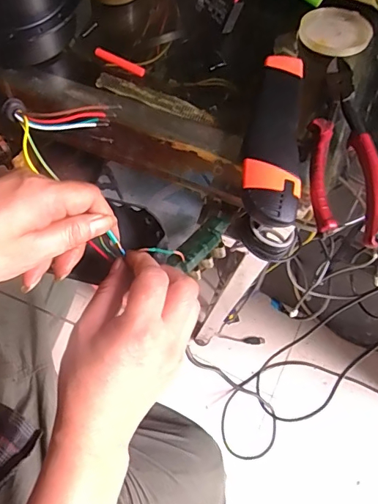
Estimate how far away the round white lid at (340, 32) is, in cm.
35.0
